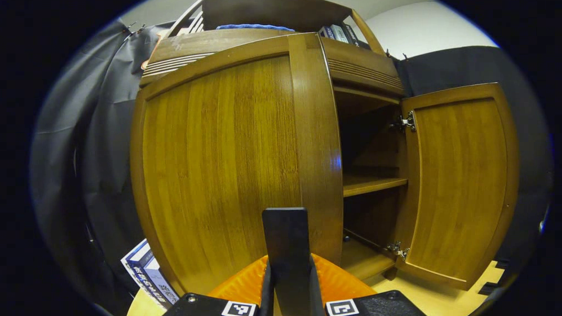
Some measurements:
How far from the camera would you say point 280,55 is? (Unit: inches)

About 6.2 inches

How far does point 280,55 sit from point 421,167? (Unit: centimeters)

About 37.9 centimeters

